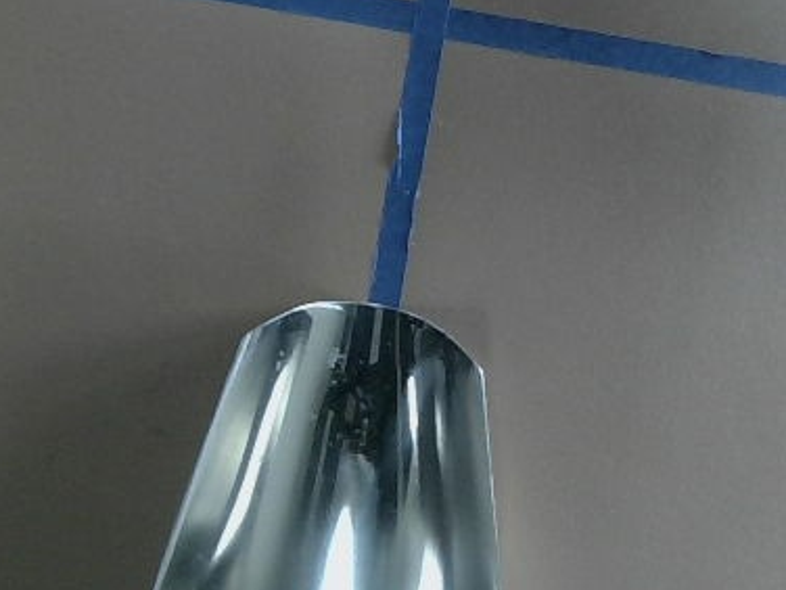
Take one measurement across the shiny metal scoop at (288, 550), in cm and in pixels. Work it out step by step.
Physical size ≈ 9.4 cm
Opposite edges: (168, 550), (494, 550)
Size in pixels = 494 − 168 = 326 px
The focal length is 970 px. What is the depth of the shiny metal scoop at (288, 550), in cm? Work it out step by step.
Distance from the camera = focal length × physical size ÷ size in pixels = 970 × 9.4 ÷ 326 = 28.0 cm
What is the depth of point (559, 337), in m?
0.30
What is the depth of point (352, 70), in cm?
29.8
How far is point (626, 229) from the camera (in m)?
0.30
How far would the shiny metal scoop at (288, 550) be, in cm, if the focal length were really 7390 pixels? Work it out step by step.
Distance from the camera = focal length × physical size ÷ size in pixels = 7390 × 9.4 ÷ 326 = 213.1 cm
